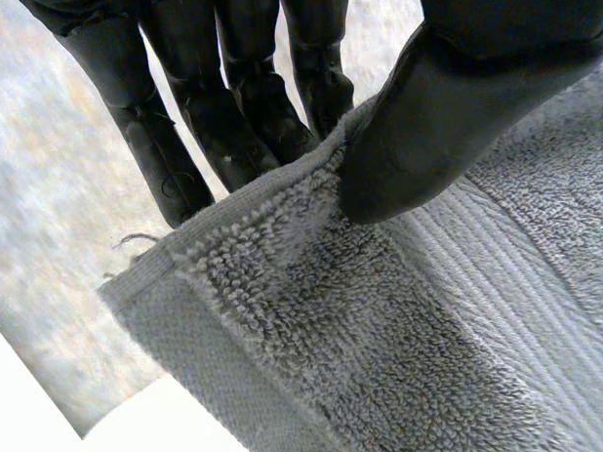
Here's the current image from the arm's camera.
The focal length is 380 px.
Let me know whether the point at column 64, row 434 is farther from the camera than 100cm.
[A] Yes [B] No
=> [B]
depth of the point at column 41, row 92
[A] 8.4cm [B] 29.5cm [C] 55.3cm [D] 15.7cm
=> [C]
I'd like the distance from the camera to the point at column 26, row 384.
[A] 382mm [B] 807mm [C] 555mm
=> [C]
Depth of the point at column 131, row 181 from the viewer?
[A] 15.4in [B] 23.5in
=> [B]
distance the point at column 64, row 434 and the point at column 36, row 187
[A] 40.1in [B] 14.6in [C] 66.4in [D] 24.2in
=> [B]
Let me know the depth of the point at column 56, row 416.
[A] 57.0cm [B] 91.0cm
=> [A]
